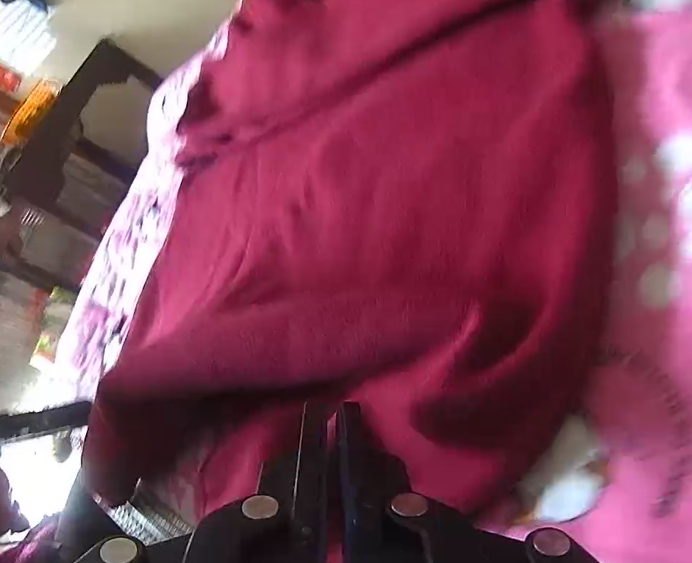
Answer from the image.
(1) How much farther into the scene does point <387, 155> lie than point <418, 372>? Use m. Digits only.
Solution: 0.093
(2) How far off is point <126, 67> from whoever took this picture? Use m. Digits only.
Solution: 1.656
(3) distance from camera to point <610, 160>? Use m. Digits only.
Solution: 0.142
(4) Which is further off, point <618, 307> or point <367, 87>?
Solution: point <367, 87>
